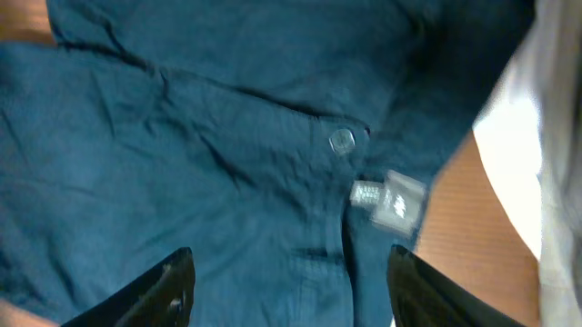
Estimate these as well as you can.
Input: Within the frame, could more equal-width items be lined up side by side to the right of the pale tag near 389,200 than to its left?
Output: no
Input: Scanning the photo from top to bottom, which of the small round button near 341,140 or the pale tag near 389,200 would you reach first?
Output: the small round button
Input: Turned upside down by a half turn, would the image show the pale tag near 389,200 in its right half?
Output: no
